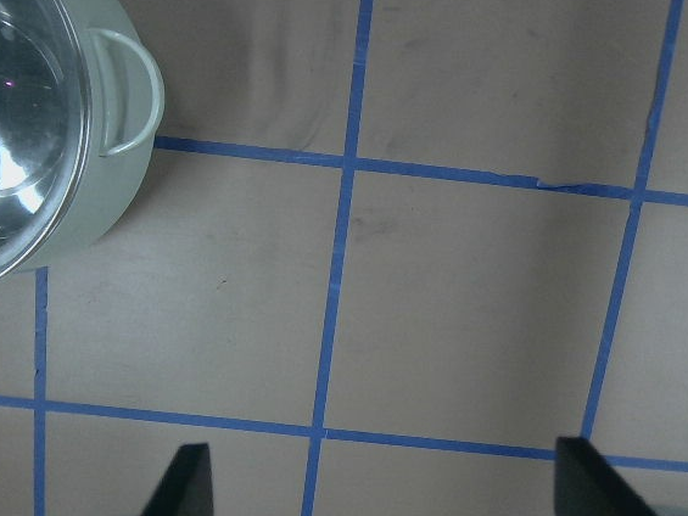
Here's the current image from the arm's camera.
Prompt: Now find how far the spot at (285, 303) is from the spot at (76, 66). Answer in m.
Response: 0.242 meters

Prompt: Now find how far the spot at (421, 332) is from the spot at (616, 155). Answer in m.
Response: 0.213 meters

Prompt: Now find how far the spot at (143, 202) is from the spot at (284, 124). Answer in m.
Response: 0.131 meters

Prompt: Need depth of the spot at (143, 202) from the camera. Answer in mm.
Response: 454 millimeters

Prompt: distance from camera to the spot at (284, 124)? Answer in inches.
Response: 17.4 inches

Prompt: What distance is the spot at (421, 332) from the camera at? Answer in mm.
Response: 481 millimeters

